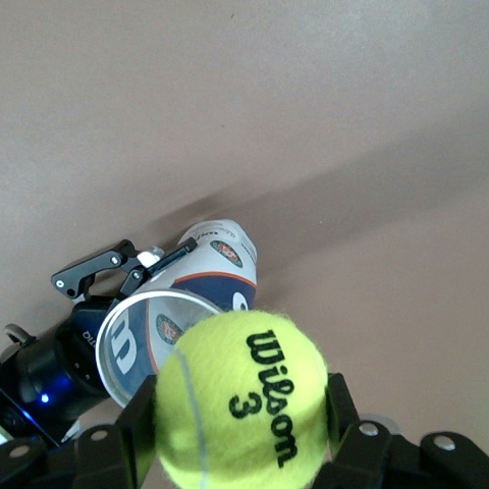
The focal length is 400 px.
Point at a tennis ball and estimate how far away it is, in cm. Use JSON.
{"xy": [241, 413], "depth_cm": 12.0}
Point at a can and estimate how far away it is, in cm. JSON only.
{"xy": [212, 280], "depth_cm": 23.0}
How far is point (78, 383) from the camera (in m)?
0.242
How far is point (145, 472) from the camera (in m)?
0.127
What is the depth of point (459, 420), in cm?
49.5
